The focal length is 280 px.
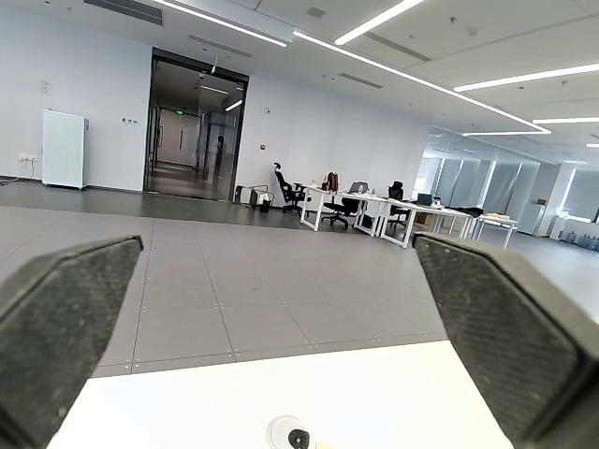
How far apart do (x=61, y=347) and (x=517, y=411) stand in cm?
11.6

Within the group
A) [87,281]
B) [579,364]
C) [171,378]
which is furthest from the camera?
[171,378]

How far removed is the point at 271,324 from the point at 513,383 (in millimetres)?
1731

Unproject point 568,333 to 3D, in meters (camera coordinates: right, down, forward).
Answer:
(0.058, 0.021, 0.060)

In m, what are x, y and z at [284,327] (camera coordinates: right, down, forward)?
(-0.074, 0.554, 1.694)

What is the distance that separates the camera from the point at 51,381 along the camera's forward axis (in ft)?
0.23

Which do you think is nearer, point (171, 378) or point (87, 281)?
point (87, 281)

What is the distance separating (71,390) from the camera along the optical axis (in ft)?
0.25

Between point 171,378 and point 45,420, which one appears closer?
point 45,420

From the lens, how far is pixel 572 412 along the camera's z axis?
6.0cm

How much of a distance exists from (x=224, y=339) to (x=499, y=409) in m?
1.58

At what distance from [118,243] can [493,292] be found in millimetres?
109

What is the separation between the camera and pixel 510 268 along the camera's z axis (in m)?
0.07

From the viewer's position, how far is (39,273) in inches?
2.69

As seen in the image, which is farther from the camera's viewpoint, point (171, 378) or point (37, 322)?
point (171, 378)

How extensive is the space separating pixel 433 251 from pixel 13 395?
117mm

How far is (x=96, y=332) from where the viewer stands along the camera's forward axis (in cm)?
8.4

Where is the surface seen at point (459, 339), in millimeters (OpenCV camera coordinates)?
(48, 30, 83)

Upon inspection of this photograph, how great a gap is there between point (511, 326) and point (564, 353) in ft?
0.03

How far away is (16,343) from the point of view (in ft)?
0.21

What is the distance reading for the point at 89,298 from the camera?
8.0 centimetres

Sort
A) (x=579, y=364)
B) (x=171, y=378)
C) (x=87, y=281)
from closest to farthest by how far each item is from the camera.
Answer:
1. (x=579, y=364)
2. (x=87, y=281)
3. (x=171, y=378)

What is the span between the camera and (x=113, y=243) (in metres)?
0.09
